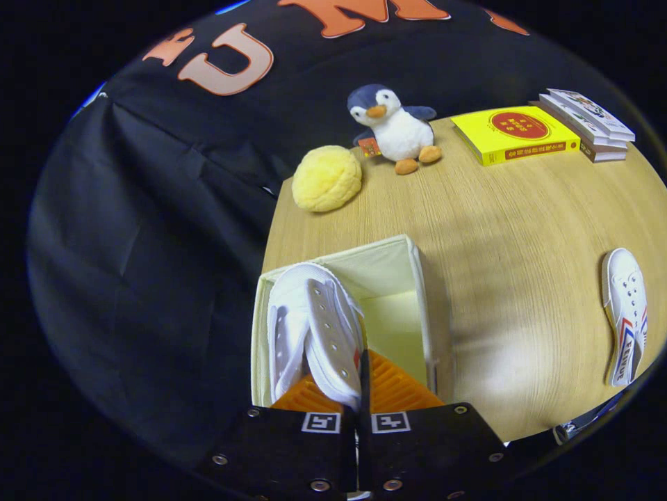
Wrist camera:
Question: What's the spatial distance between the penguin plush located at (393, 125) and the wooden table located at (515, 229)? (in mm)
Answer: 301 mm.

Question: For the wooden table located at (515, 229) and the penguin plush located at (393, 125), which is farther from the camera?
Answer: The penguin plush.

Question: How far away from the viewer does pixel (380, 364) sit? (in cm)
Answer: 11.1 cm.

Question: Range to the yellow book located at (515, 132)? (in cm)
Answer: 27.8 cm.

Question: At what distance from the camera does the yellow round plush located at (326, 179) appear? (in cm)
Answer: 42.5 cm.

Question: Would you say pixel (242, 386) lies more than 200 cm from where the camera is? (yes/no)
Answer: No.

